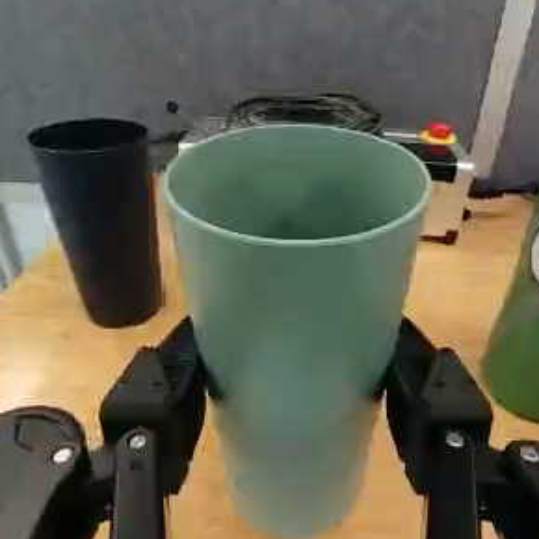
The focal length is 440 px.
The black cup at (93, 162) is fixed in place. Closer to the camera or farther from it: which way does the green cup at (296, 218) have to go to reach it?
farther
which way does the green cup at (296, 218) need to move to get to the black cup at (93, 162)? left or right?
left
